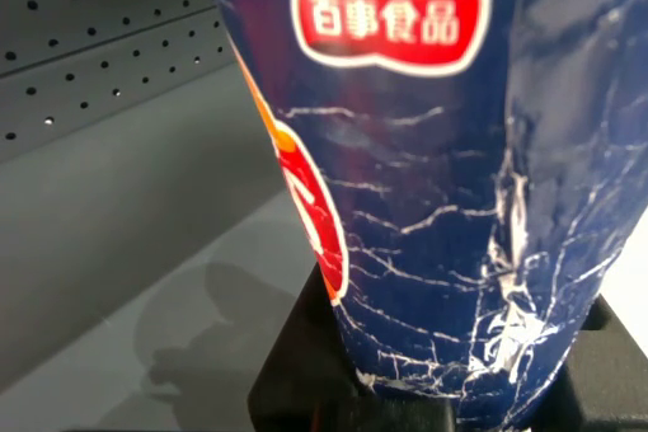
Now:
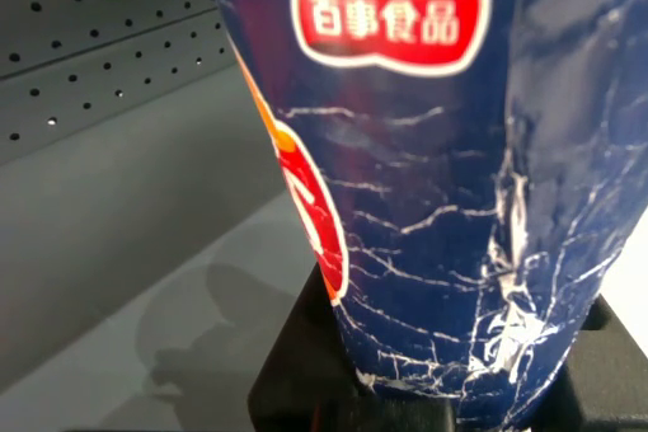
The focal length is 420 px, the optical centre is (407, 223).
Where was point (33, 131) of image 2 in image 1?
[30, 130]
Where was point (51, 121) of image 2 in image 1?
[48, 120]
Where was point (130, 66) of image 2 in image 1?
[127, 65]
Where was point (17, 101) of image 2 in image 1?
[13, 99]
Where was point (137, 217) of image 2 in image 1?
[135, 217]
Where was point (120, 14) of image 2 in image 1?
[117, 12]
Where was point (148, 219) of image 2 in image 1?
[145, 218]
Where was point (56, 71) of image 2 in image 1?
[53, 70]
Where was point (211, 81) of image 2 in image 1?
[209, 80]
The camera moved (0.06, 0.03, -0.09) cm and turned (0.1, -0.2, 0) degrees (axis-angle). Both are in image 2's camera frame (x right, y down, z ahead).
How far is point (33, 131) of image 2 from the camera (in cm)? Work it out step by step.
In image 1: (30, 130)
Lens distortion: too large to triangulate
Estimated depth ≈ 29.1 cm
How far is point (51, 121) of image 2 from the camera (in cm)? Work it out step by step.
In image 1: (48, 120)
Lens distortion: too large to triangulate
Estimated depth ≈ 29.9 cm
